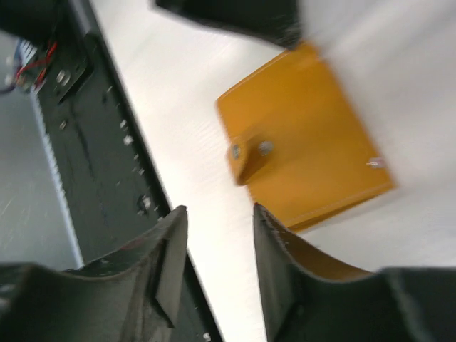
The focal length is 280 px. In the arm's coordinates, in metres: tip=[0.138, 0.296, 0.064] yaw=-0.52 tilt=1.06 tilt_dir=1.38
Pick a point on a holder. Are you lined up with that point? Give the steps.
Holder: at (306, 157)
Spot straight below the gripper: (259, 208)
Offset right in the picture ≈ 0.037 m
Offset up in the picture ≈ 0.032 m
Picture right, in the arm's axes = (cos(yaw), sin(yaw)) = (cos(-0.52), sin(-0.52)) = (0.868, -0.497)
Picture up, in the arm's axes = (-sin(yaw), cos(yaw)) = (0.497, 0.868)
Move = offset right × picture right + offset up × picture up = 0.037 × (0.868, -0.497) + 0.032 × (0.497, 0.868) = (0.048, 0.009) m
New position = tip + move = (0.138, 0.296) + (0.048, 0.009) = (0.186, 0.305) m
Distance to move = √(0.048² + 0.009²) = 0.049 m
Lined up (within 0.02 m)? 0.049 ≥ 0.02, so no
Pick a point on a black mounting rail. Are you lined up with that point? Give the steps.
Black mounting rail: at (92, 142)
Spot straight below the gripper: (259, 208)
Offset right in the picture ≈ -0.185 m
Offset up in the picture ≈ 0.063 m
Picture right, in the arm's axes = (cos(yaw), sin(yaw)) = (cos(-0.52), sin(-0.52)) = (0.868, -0.497)
Picture up, in the arm's axes = (-sin(yaw), cos(yaw)) = (0.497, 0.868)
Move = offset right × picture right + offset up × picture up = -0.185 × (0.868, -0.497) + 0.063 × (0.497, 0.868) = (-0.129, 0.147) m
New position = tip + move = (0.138, 0.296) + (-0.129, 0.147) = (0.009, 0.443) m
Distance to move = √((-0.129)² + 0.147²) = 0.196 m
Lined up (within 0.02 m)? 0.196 ≥ 0.02, so no
